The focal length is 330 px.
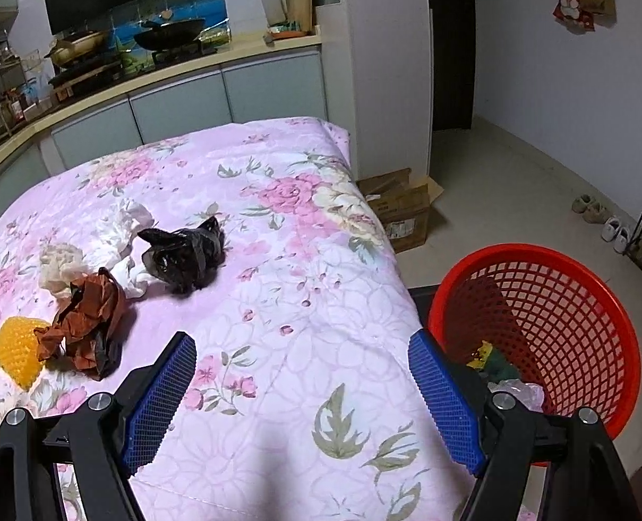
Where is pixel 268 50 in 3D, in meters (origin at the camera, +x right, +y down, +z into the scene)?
(-0.180, -0.764, 0.999)

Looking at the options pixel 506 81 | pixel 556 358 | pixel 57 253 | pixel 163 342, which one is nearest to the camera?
pixel 163 342

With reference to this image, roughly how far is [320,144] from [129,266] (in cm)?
30.4

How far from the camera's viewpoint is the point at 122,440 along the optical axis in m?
0.060

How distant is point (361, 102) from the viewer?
986 mm

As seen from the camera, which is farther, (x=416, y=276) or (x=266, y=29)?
(x=266, y=29)

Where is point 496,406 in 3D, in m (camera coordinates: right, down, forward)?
(0.047, 0.039, 0.071)

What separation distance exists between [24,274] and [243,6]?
1.624 m

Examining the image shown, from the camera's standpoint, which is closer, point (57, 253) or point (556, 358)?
point (57, 253)

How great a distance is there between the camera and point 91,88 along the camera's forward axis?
3.222 ft

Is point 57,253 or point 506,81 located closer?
point 57,253

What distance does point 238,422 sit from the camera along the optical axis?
168 millimetres

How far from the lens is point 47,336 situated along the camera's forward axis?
17.5cm

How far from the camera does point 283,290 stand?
24.1 cm

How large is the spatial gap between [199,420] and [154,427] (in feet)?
0.361

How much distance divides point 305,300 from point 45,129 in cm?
132.7

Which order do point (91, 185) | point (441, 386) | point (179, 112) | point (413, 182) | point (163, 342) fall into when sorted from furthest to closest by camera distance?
point (413, 182), point (179, 112), point (91, 185), point (163, 342), point (441, 386)

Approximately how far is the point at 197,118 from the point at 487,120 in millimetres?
2033

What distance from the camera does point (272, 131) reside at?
19.56 inches

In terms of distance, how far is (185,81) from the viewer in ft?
3.212

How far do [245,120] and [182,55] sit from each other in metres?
0.452

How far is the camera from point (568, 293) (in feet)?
0.887

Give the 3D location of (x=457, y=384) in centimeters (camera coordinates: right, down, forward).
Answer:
(3.9, 3.5, 8.2)
